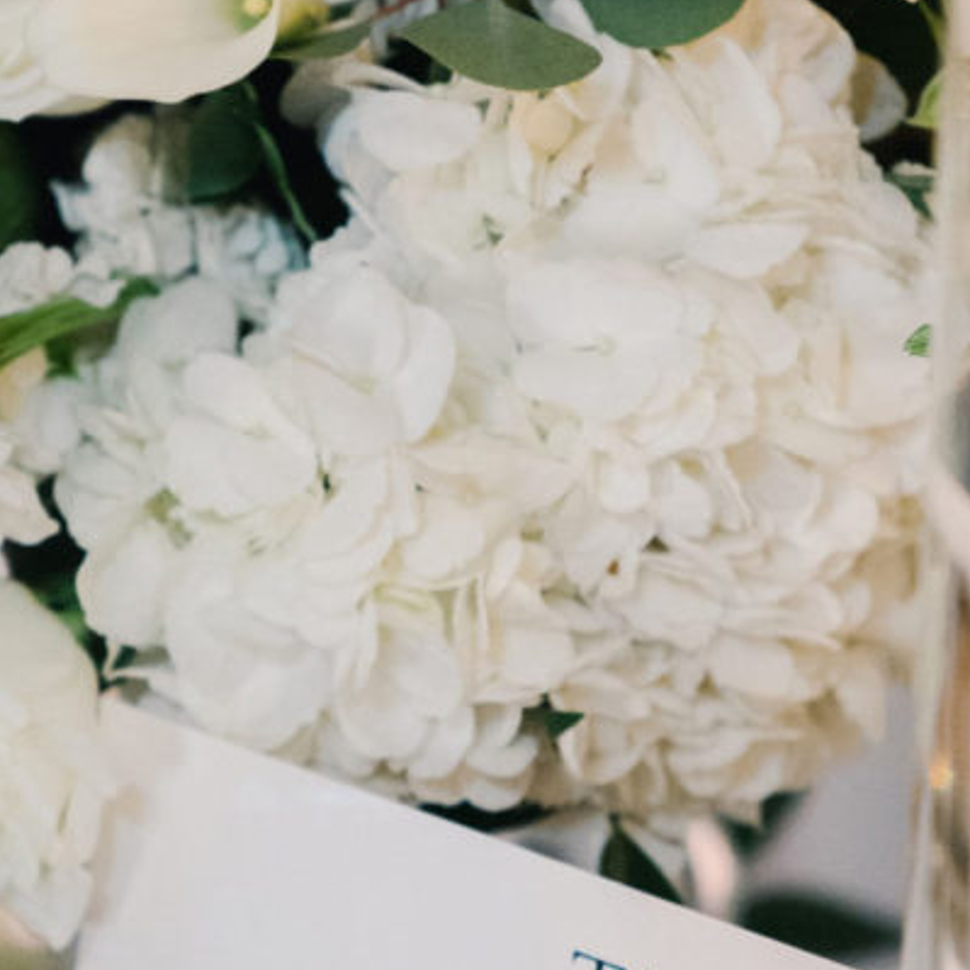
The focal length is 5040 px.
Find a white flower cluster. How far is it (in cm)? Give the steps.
Position in the image: (538, 443)
Edge pixels: (122, 650), (917, 249)
Size in pixels = √((917 − 122)² + (650 − 249)²) = 890 px
True size ≈ 17.4 cm
Distance from the camera = focal length × true size / size in pixels = 5040 × 17.4 / 890 = 98.5 cm
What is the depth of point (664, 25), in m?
0.972
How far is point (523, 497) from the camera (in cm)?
97.8
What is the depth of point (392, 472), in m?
0.968
